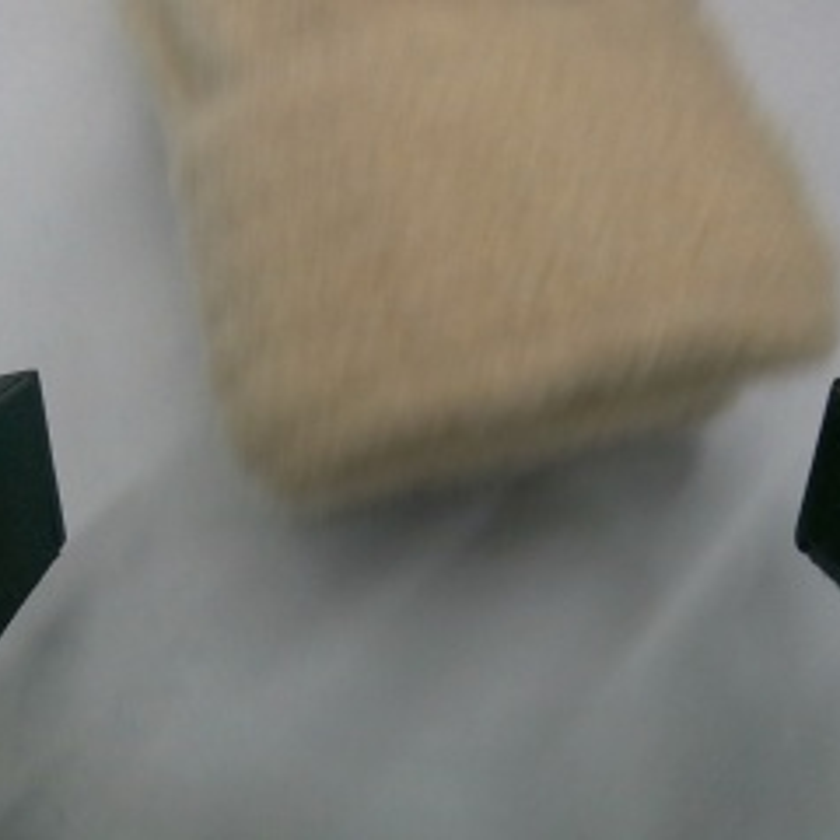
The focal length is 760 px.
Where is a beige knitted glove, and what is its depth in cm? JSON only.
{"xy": [512, 257], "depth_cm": 8.5}
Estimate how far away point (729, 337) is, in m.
0.084
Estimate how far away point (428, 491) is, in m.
0.119
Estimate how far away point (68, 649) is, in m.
0.106
